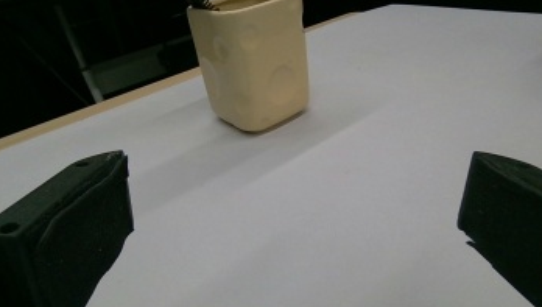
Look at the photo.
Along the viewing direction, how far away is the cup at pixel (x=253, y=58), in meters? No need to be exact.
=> About 0.27 meters
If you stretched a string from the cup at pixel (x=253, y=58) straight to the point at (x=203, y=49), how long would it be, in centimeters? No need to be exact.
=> About 5 centimeters
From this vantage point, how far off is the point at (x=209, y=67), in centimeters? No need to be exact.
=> About 31 centimeters
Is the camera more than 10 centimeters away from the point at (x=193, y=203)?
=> Yep
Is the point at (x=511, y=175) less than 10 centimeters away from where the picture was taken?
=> Yep
